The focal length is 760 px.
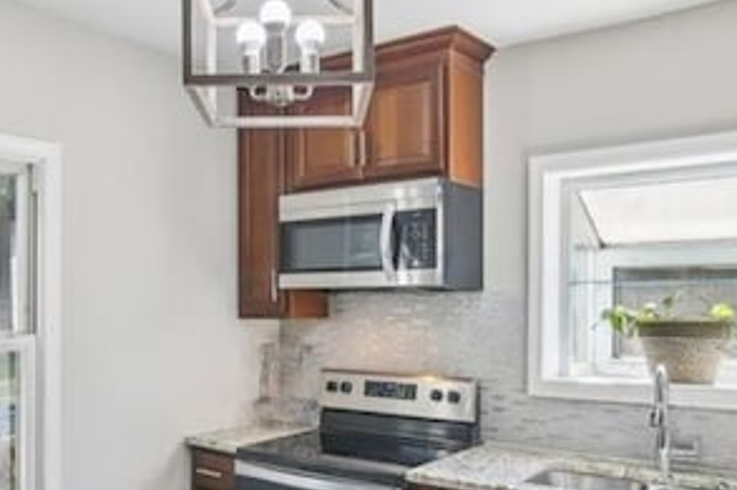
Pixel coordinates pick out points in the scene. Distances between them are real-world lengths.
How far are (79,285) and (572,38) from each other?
6.97ft

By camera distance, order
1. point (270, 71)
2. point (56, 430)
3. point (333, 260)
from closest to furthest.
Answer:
point (270, 71), point (56, 430), point (333, 260)

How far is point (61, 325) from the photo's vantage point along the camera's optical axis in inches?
106

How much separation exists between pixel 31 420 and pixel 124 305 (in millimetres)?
586

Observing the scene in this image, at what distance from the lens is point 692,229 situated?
9.85 ft

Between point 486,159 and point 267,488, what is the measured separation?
1609 millimetres

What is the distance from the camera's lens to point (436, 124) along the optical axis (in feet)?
10.1

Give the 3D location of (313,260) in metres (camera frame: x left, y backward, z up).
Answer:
(0.25, -3.25, -0.07)

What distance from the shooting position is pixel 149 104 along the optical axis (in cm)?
314

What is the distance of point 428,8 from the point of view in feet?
9.32

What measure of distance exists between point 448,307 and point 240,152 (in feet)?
3.99

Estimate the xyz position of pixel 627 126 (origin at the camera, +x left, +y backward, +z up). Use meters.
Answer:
(-0.94, -3.00, 0.43)

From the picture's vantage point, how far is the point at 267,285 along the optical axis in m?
3.43

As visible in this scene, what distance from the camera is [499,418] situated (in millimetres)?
3152

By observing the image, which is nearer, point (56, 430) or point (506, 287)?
point (56, 430)

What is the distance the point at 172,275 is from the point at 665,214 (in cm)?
198

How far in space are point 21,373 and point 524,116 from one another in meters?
2.19

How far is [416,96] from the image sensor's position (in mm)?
3115

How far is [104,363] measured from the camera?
286 centimetres

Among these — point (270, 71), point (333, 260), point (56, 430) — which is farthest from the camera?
point (333, 260)

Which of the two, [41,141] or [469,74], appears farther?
[469,74]

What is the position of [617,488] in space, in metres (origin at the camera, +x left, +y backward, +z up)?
(-0.85, -2.74, -0.86)

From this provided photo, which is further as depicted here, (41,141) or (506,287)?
(506,287)
